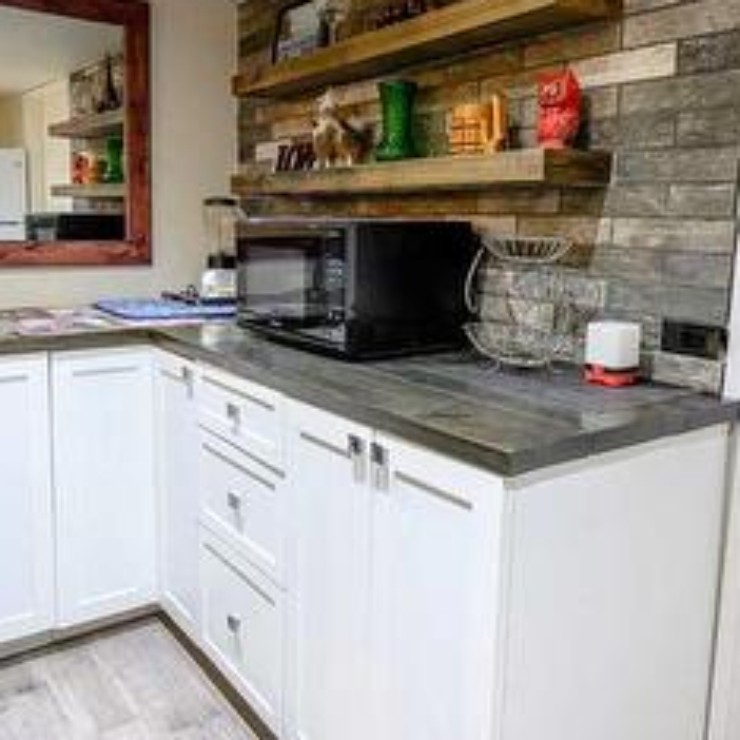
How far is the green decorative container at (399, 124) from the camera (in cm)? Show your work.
Edges: (396, 79), (396, 160)
True span ≈ 23.6 cm
Span in pixels = 160 − 79 = 81 px
Focal length ≈ 750 px
Depth = focal length × true span ÷ span in pixels = 750 × 23.6 ÷ 81 = 218.5 cm
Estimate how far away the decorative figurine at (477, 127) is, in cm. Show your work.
Edges: (446, 124), (509, 124)
True span ≈ 16.2 cm
Span in pixels = 509 − 446 = 63 px
Depth = focal length × true span ÷ span in pixels = 750 × 16.2 ÷ 63 = 192.9 cm
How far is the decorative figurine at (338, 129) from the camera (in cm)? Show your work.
Edges: (329, 91), (329, 166)
True span ≈ 24.0 cm
Span in pixels = 166 − 91 = 75 px
Depth = focal length × true span ÷ span in pixels = 750 × 24.0 ÷ 75 = 240.0 cm
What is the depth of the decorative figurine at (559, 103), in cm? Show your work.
Edges: (562, 68), (562, 148)
True span ≈ 18.3 cm
Span in pixels = 148 − 68 = 80 px
Depth = focal length × true span ÷ span in pixels = 750 × 18.3 ÷ 80 = 171.6 cm
